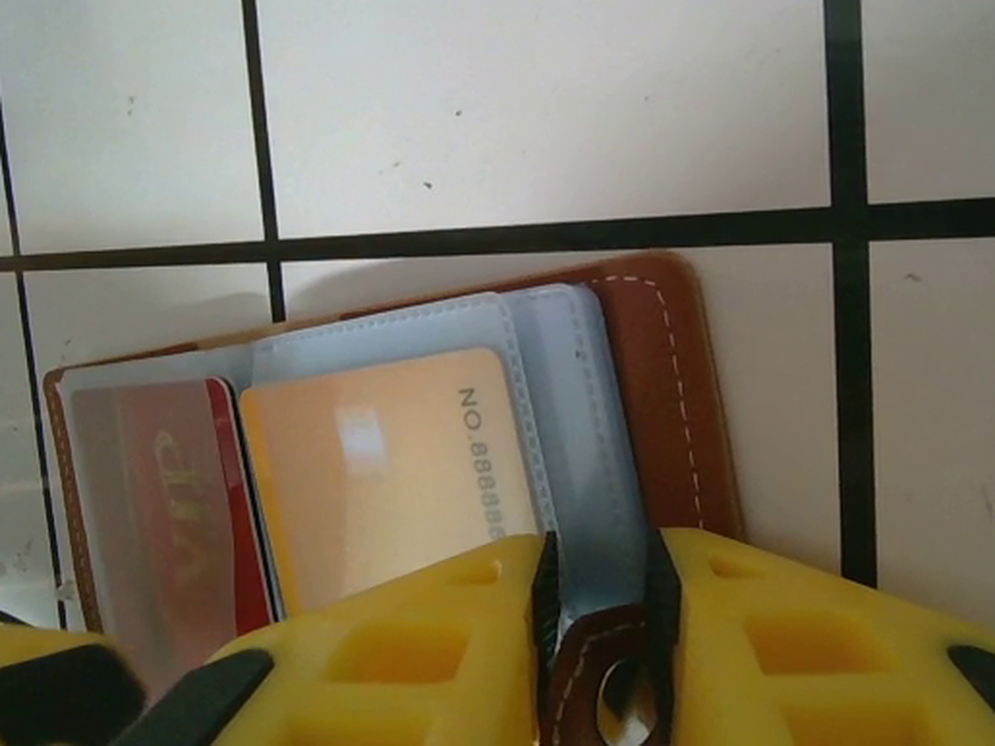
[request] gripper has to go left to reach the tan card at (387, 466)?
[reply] Yes.
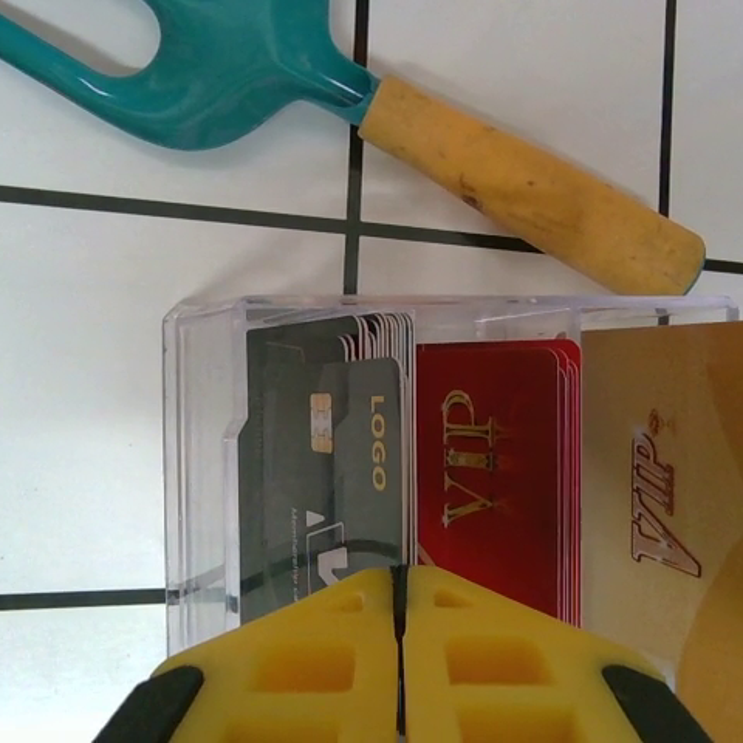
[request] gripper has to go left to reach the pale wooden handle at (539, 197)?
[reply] No.
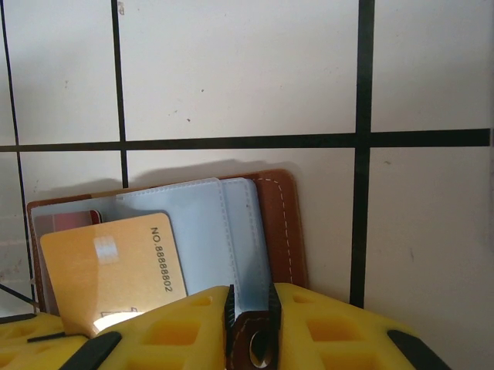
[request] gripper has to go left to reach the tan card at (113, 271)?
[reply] Yes.
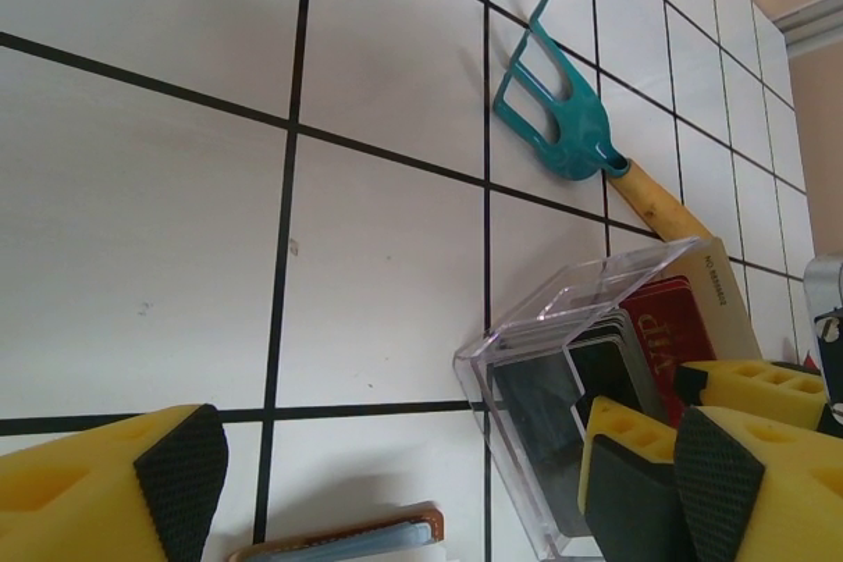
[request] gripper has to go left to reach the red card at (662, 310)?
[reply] No.
